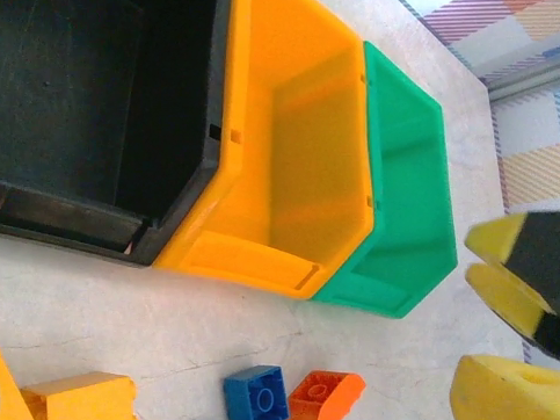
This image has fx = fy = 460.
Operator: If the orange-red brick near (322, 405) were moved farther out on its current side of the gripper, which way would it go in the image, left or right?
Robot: right
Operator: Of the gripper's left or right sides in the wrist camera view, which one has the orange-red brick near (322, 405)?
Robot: right
